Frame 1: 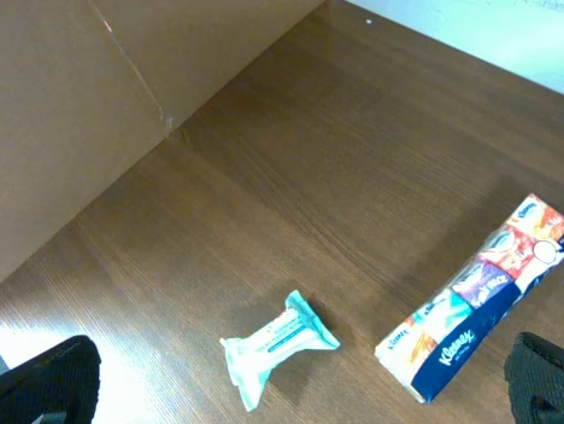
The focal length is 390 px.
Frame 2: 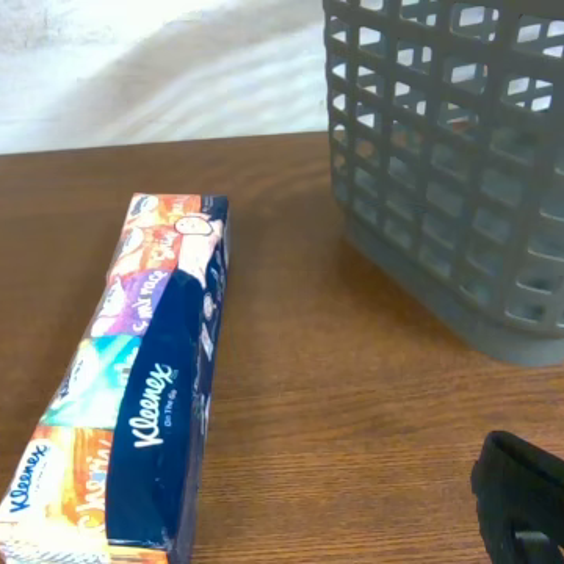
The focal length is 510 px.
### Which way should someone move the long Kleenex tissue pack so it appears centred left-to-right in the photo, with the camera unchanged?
right

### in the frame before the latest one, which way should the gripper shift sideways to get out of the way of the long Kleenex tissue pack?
left

